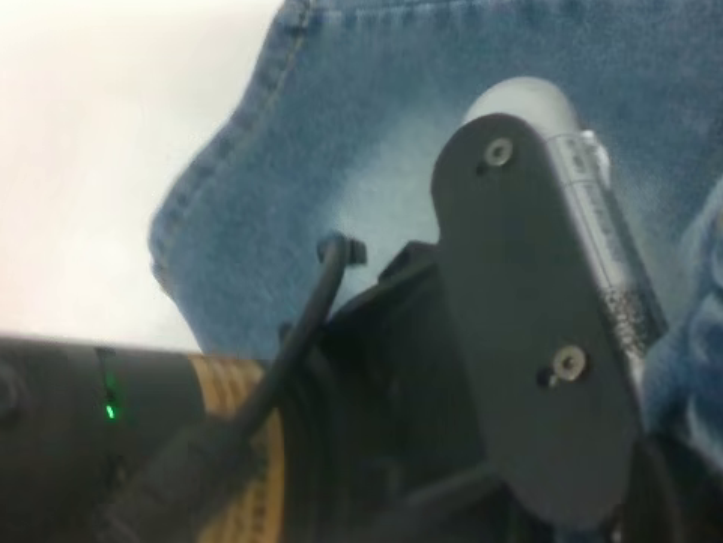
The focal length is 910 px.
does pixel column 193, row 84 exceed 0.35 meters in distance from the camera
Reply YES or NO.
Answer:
YES
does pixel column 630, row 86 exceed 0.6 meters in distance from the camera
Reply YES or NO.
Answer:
NO
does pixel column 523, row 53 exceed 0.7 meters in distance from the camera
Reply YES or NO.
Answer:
NO
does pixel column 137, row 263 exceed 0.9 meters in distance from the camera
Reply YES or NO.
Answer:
NO
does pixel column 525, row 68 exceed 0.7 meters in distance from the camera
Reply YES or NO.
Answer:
NO
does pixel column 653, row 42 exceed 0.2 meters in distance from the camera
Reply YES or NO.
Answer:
YES
